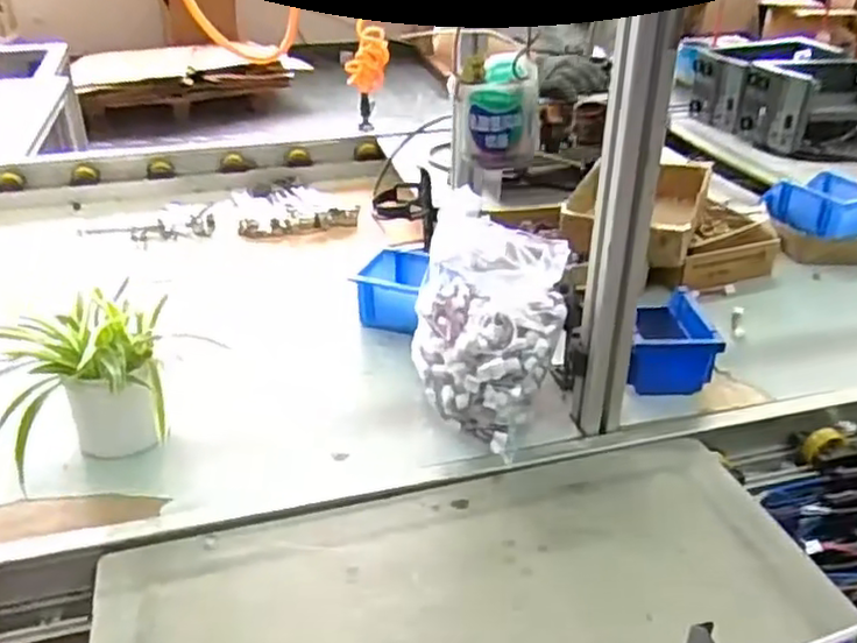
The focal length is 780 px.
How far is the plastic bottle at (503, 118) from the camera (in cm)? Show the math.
Opposite edges: (498, 54), (498, 169)
True size ≈ 8.9 cm
Apparent size = 169 − 54 = 115 px
Depth = focal length × true size / apparent size = 780 × 8.9 / 115 = 60.4 cm
